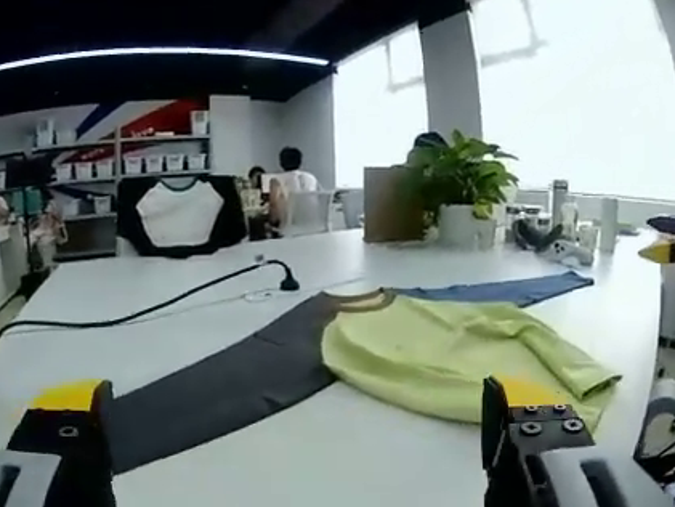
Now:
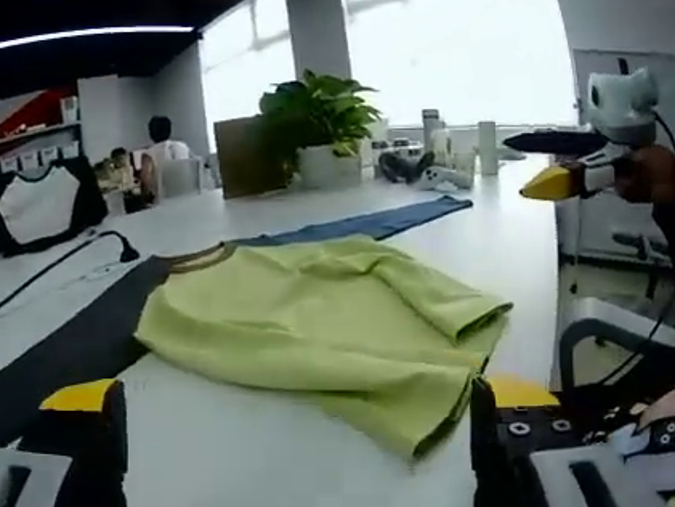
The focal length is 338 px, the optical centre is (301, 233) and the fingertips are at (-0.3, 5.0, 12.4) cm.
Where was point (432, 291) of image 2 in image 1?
[564, 358]
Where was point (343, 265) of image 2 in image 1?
[498, 328]
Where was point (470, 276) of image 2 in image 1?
[592, 349]
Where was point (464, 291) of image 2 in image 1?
[587, 361]
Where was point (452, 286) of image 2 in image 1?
[579, 356]
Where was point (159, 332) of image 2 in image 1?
[351, 366]
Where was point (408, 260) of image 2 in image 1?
[547, 330]
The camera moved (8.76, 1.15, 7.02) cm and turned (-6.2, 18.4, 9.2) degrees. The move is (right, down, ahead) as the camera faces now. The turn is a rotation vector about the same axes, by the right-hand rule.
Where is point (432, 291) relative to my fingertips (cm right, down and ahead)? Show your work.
In image 1: (564, 358)
Lens distortion: too large to triangulate
Depth ≈ 28.0 cm
Right of the camera ≈ 11.5 cm
Down from the camera ≈ 5.1 cm
From the fingertips = (right, down, depth) − fingertips = (11.5, 5.1, 28.0) − (-0.3, 5.0, 12.4) = (11.8, 0.1, 15.6) cm
If I closed now, would that point be between the fingertips? no
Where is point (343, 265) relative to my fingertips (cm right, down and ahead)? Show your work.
In image 1: (498, 328)
Lens distortion: too large to triangulate
Depth ≈ 37.2 cm
Right of the camera = (x − centre x) × depth ÷ focal length = (343 − 301) × 37.2 ÷ 338 = 4.6 cm
Down from the camera = (y − centre y) × depth ÷ focal length = (265 − 233) × 37.2 ÷ 338 = 3.5 cm
From the fingertips = (right, down, depth) − fingertips = (4.6, 3.5, 37.2) − (-0.3, 5.0, 12.4) = (4.9, -1.5, 24.8) cm
If I closed now, would that point be between the fingertips? no
